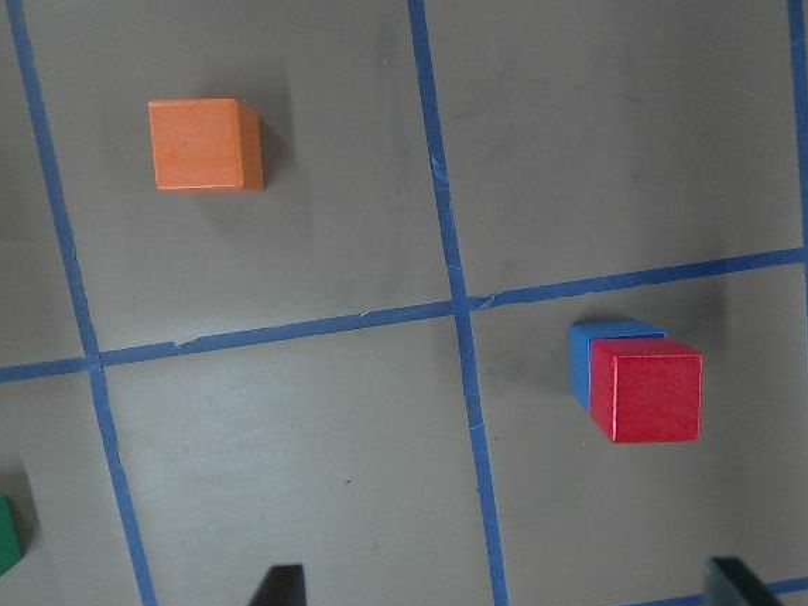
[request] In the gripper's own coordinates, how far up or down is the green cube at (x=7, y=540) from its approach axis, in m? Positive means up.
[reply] -0.109
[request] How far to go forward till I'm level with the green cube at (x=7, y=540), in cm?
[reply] 26.9
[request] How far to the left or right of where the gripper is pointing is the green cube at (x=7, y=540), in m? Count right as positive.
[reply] -0.312
